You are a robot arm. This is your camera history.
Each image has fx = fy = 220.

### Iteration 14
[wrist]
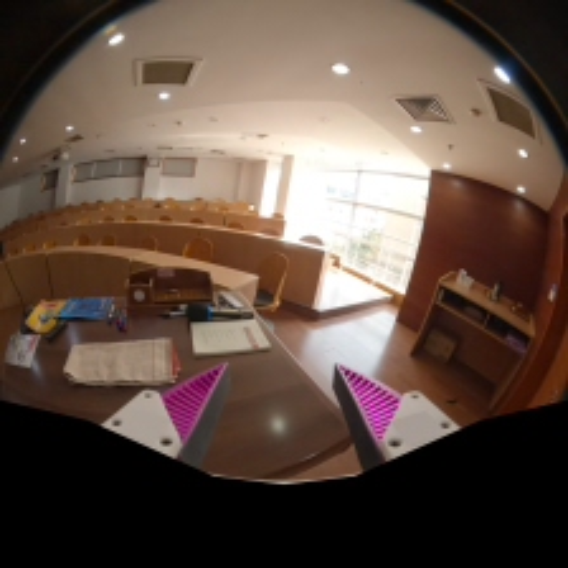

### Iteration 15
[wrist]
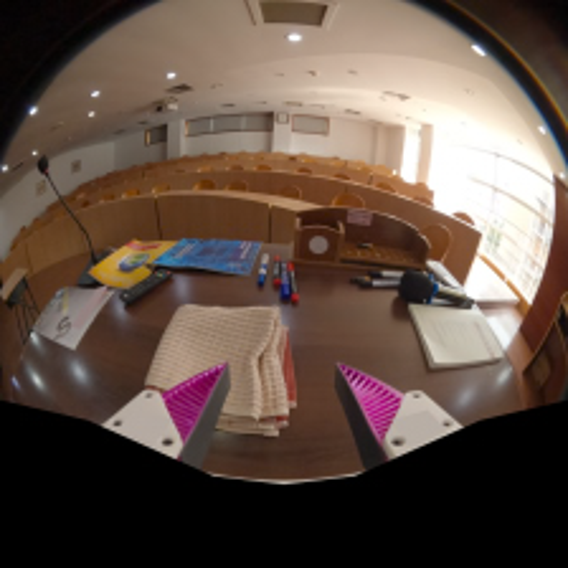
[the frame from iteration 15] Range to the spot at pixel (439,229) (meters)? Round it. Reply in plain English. The spot at pixel (439,229) sits about 1.6 m away.
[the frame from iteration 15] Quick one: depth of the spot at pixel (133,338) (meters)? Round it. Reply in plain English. About 0.3 m.
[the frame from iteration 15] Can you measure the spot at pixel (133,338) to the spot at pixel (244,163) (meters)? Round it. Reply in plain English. Straight line: 4.6 m.
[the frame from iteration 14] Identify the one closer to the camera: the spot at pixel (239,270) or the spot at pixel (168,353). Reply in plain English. The spot at pixel (168,353), by the look of it.
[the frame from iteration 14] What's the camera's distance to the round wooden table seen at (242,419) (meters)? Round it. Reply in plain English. I'd say 0.4 m.
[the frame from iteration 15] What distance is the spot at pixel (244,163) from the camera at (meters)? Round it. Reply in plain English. I'd estimate 4.1 m.
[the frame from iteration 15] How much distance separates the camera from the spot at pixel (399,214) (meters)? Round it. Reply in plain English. It's roughly 2.3 m from the lens.
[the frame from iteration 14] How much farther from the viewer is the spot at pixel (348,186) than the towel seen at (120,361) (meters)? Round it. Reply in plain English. About 4.5 m.
